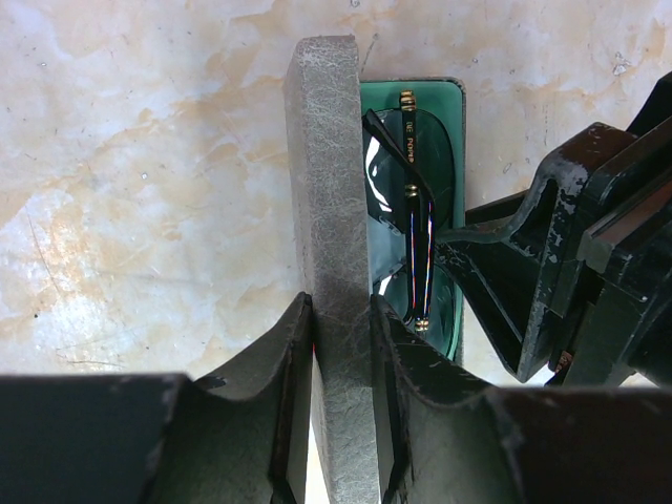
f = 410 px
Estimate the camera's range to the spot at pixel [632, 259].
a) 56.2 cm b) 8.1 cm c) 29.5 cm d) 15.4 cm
b
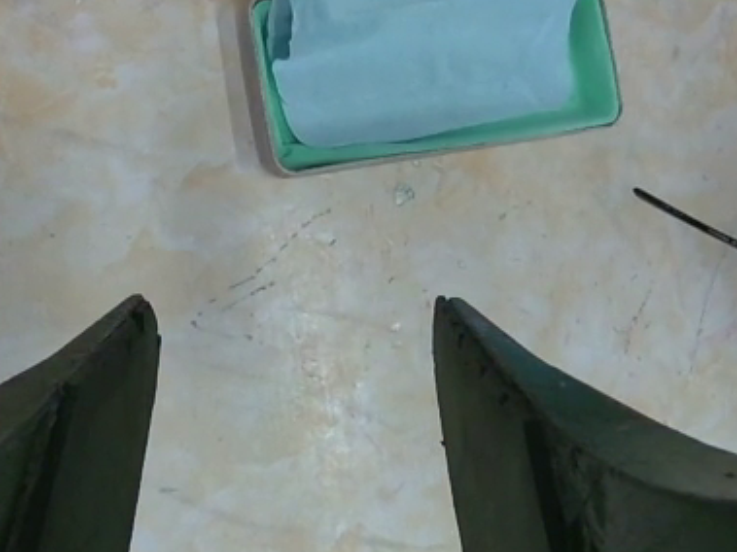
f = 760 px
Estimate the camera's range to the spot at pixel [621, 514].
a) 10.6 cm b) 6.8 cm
b
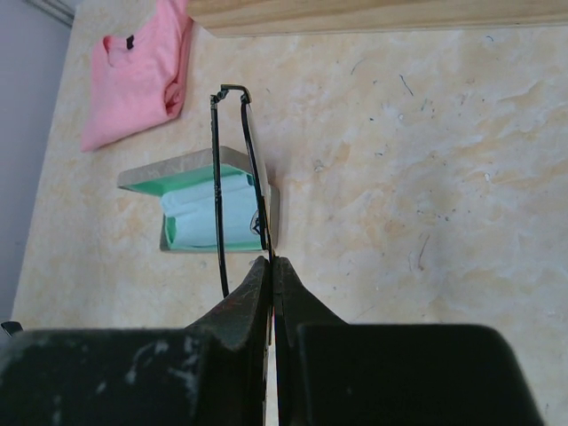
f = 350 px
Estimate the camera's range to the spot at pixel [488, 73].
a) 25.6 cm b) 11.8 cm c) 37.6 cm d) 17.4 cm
a
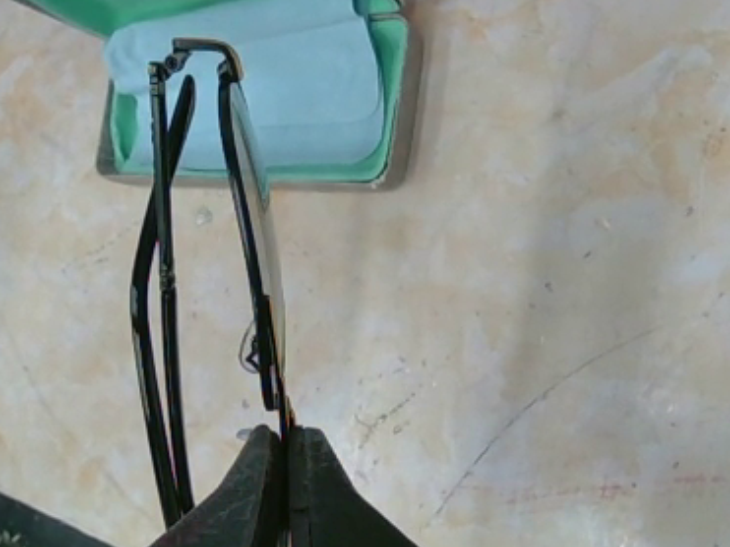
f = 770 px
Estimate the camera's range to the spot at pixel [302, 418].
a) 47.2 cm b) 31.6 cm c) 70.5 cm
b
